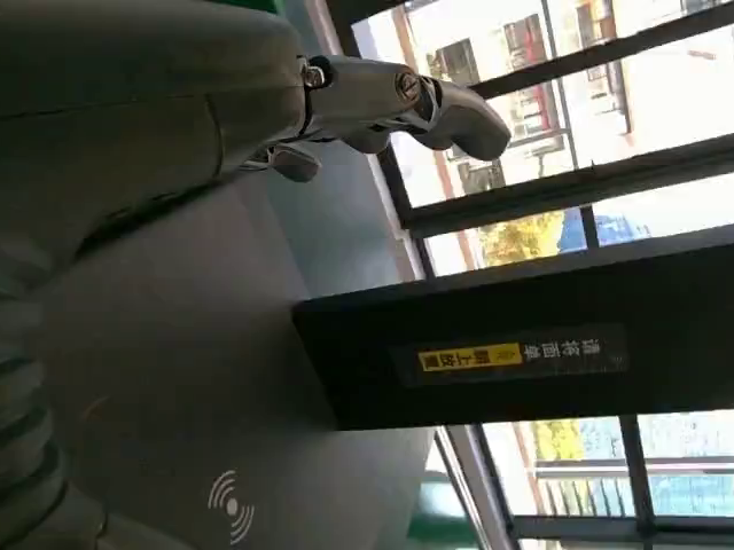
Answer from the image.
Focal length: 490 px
Find the distance between point (67, 368) and the camera. Answer in a sentence.

The distance between the camera and point (67, 368) comes out to 24.6 centimeters.

What's the range from the camera to point (173, 344)? Answer in a sentence.

The depth at point (173, 344) is 31.3 centimeters.

Range to point (322, 343)? Answer in a sentence.

Along the camera's viewing axis, point (322, 343) is 43.8 centimeters out.

Give me the depth of point (212, 229). Answer in a sentence.

Point (212, 229) has a depth from the camera of 36.8 centimeters.

What's the depth of point (509, 408) in this frame? Answer in a sentence.

Point (509, 408) is at a depth of 39.3 centimeters.

